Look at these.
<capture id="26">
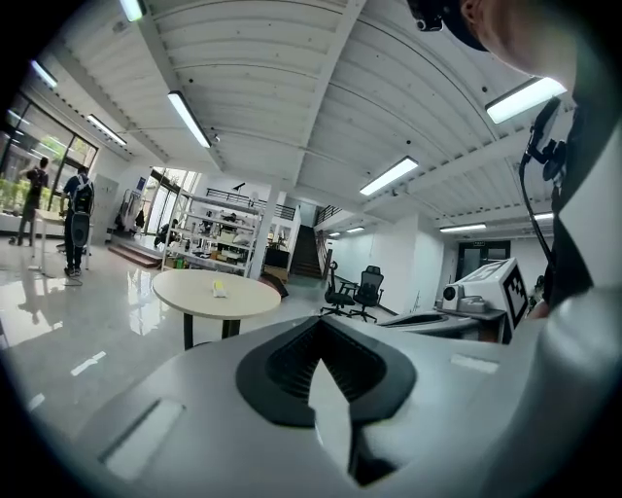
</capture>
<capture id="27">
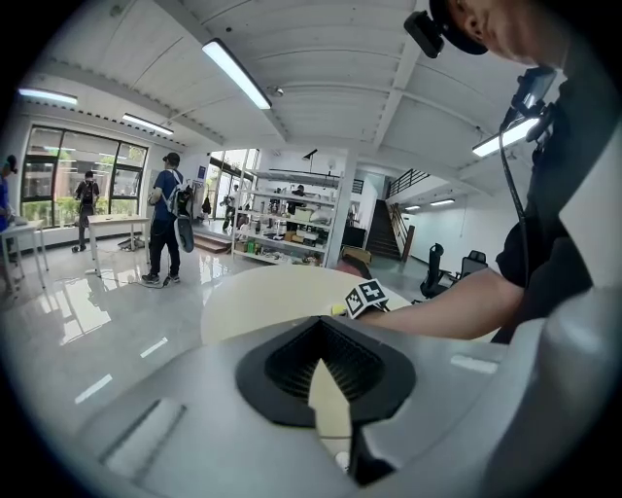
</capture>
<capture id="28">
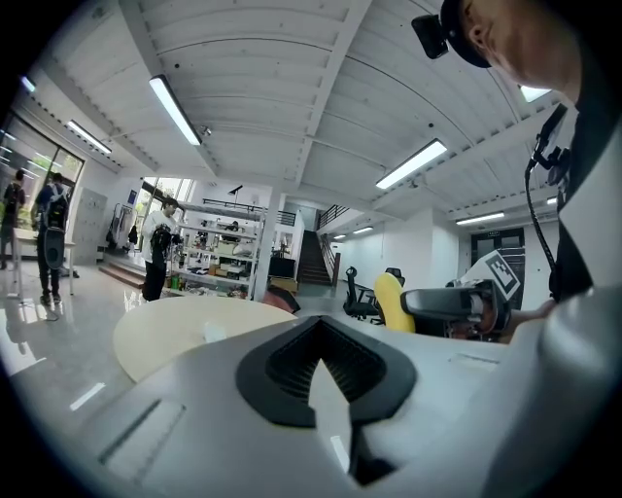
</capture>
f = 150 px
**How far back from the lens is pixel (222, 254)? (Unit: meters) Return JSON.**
{"estimate_m": 2.29}

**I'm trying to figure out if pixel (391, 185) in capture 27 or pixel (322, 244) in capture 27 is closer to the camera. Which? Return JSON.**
{"estimate": "pixel (322, 244) in capture 27"}

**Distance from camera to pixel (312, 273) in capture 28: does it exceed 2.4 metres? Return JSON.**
{"estimate": true}

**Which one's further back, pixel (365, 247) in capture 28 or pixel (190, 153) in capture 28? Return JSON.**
{"estimate": "pixel (365, 247) in capture 28"}

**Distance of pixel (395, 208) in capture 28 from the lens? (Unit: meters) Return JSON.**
{"estimate_m": 3.56}

